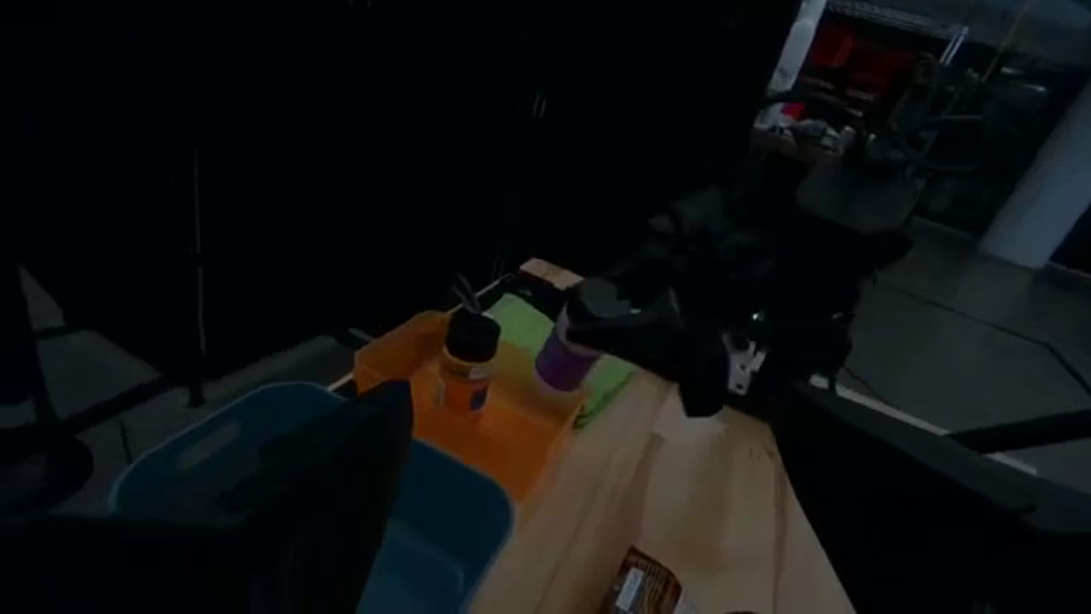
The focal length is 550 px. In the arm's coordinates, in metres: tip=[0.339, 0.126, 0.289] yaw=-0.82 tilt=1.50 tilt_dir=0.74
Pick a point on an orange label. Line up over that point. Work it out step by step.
Orange label: pixel (462, 393)
Spot straight below the gripper: below the image
Gap right in the image ≈ -0.036 m
Gap up in the image ≈ 0.316 m
Image right, in the arm's axes = (cos(yaw), sin(yaw)) = (cos(-0.82), sin(-0.82)) = (0.682, -0.731)
Image up, in the arm's axes = (-sin(yaw), cos(yaw)) = (0.731, 0.682)
Move = gap right × image right + gap up × image up = -0.036 × (0.682, -0.731) + 0.316 × (0.731, 0.682) = (0.206, 0.242) m
Target = tip + move = (0.339, 0.126) + (0.206, 0.242) = (0.545, 0.368) m
Length of the move = √(0.206² + 0.242²) = 0.318 m
Already lined up (within 0.02 m)? 0.318 ≥ 0.02, so no
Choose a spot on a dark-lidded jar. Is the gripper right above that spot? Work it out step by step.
Dark-lidded jar: pixel (563, 347)
Spot straight below the gripper: below the image
Gap right in the image ≈ 0.034 m
Gap up in the image ≈ 0.294 m
Image right, in the arm's axes = (cos(yaw), sin(yaw)) = (cos(-0.82), sin(-0.82)) = (0.682, -0.731)
Image up, in the arm's axes = (-sin(yaw), cos(yaw)) = (0.731, 0.682)
Move = gap right × image right + gap up × image up = 0.034 × (0.682, -0.731) + 0.294 × (0.731, 0.682) = (0.238, 0.176) m
Target = tip + move = (0.339, 0.126) + (0.238, 0.176) = (0.577, 0.302) m
Length of the move = √(0.238² + 0.176²) = 0.296 m
Lined up (within 0.02 m)? 0.296 ≥ 0.02, so no
